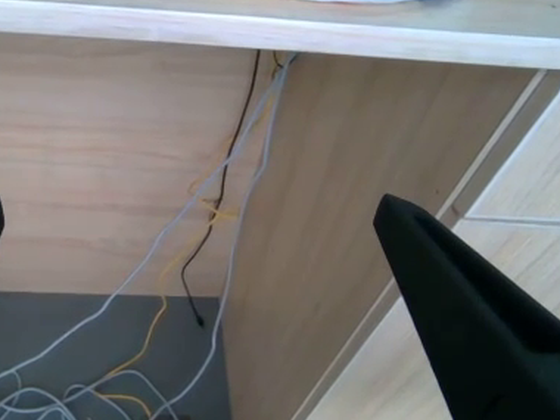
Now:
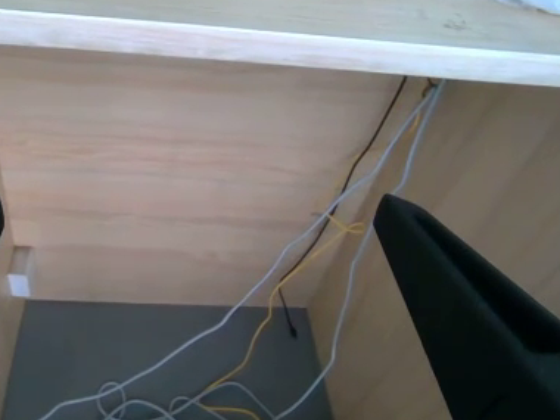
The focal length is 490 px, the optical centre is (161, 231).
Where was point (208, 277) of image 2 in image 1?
[111, 266]
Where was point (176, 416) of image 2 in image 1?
[68, 403]
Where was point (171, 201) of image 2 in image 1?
[54, 188]
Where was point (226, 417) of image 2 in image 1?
[118, 405]
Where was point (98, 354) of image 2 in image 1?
[2, 341]
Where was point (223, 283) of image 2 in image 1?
[127, 272]
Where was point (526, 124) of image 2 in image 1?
[336, 101]
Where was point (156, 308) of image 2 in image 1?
[66, 297]
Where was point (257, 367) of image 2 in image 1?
[158, 356]
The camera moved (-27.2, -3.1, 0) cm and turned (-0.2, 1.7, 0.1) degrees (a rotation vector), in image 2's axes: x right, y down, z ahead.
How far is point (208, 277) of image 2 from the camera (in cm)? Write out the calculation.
Same point in image 1: (111, 266)
Lens distortion: small
With the camera's turn undone = (111, 266) rotated by (0.2, -1.7, -0.1) degrees = (96, 265)
Shift in x = 96 - 208 = -112 px
Pixels from centre = 96 - 161 = -65 px
Depth = (focal length · move right - pixels from centre · move ahead) / shift = (490 · (-27.2) - (-65) · 0) / (-112) = (-13328 - 0) / (-112) = -13328 / (-112) = 119.0 cm
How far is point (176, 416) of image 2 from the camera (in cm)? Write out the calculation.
Same point in image 1: (68, 403)
Lens distortion: small
With the camera's turn undone = (68, 403) rotated by (0.2, -1.7, -0.1) degrees = (53, 402)
Shift in x = 53 - 176 = -123 px
Pixels from centre = 53 - 161 = -108 px
Depth = (focal length · move right - pixels from centre · move ahead) / shift = (490 · (-27.2) - (-108) · 0) / (-123) = (-13328 - 0) / (-123) = -13328 / (-123) = 108.4 cm
